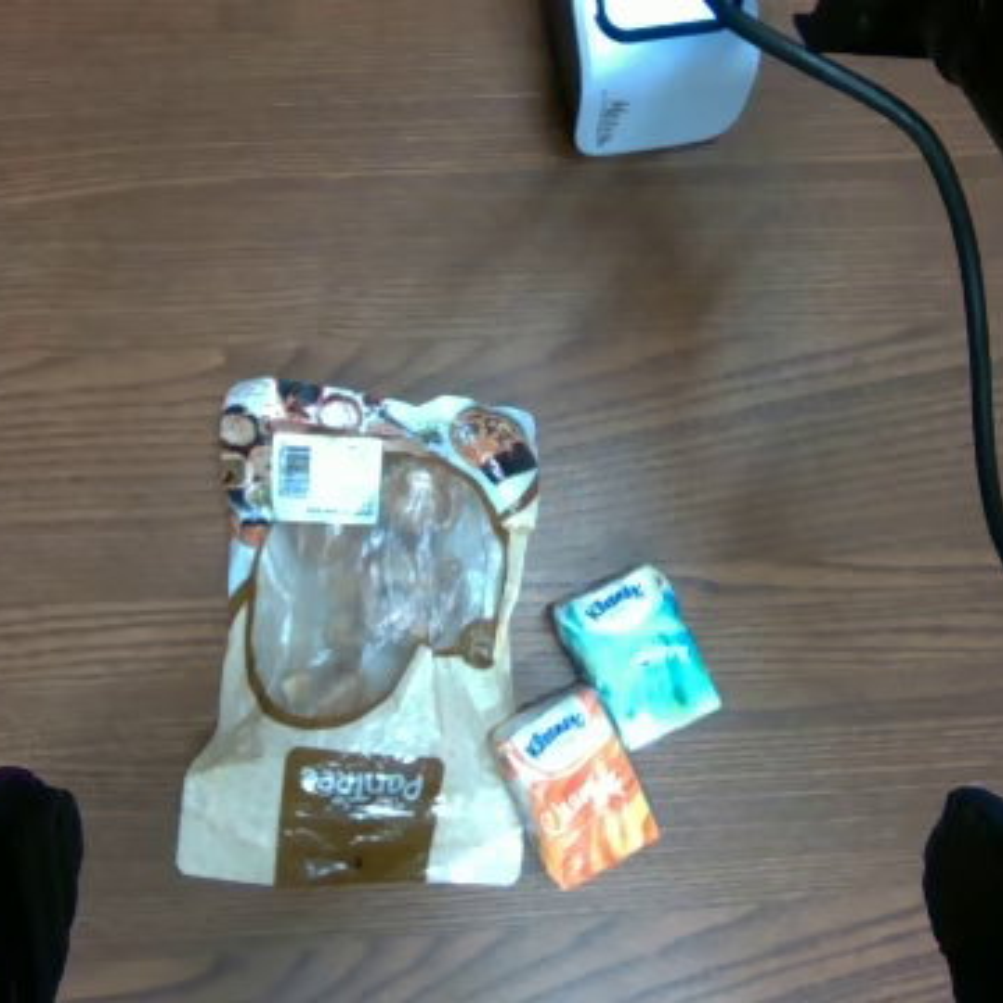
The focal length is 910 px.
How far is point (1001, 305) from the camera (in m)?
0.483
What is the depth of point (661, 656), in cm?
41.4
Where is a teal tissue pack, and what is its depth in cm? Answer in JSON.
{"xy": [622, 628], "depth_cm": 41.3}
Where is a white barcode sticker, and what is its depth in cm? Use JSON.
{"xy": [324, 463], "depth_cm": 41.0}
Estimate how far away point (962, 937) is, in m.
0.089
